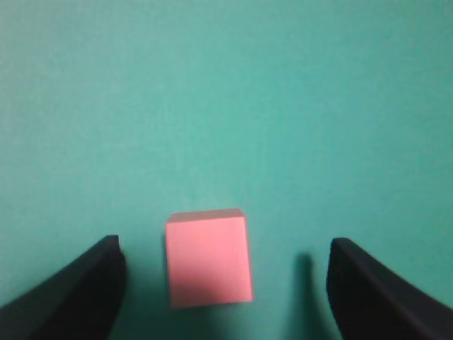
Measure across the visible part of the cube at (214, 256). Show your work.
Physical size ≈ 3.0 cm
Edges: (166, 261), (249, 254)
Size in pixels = √((249 - 166)² + (261 - 254)²) = 83 px
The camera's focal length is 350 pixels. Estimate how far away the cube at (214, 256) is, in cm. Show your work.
Distance = focal length × physical size / size in pixels = 350 × 3.0 / 83 = 12.7 cm
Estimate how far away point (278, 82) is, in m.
0.16
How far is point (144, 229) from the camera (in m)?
0.15
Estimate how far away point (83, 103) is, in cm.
15.5
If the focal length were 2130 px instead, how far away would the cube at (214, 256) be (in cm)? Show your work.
Distance = focal length × physical size / size in pixels = 2130 × 3.0 / 83 = 77.0 cm
